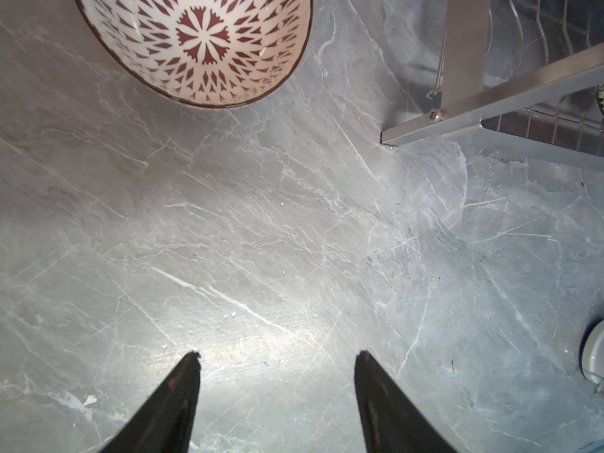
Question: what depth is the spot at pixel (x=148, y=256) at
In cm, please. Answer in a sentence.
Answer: The spot at pixel (x=148, y=256) lies at roughly 16.5 cm from the camera.

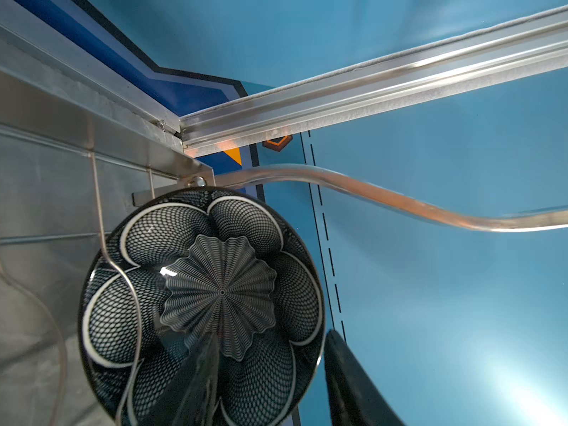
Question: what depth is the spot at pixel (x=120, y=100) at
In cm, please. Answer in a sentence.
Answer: The spot at pixel (x=120, y=100) lies at roughly 21.1 cm from the camera.

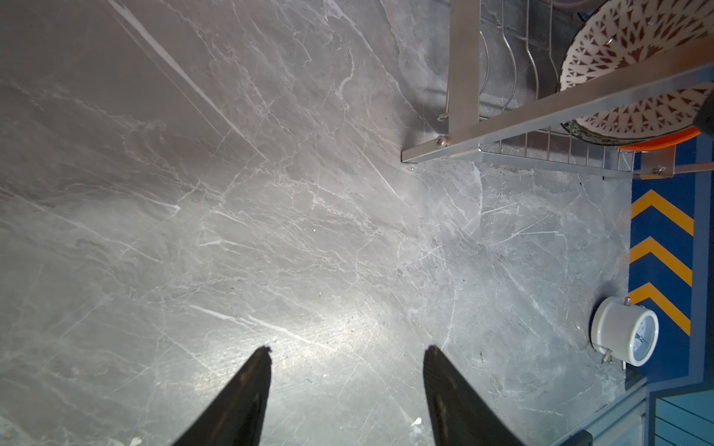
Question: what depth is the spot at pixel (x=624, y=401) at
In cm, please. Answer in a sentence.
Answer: The spot at pixel (x=624, y=401) lies at roughly 45.6 cm from the camera.

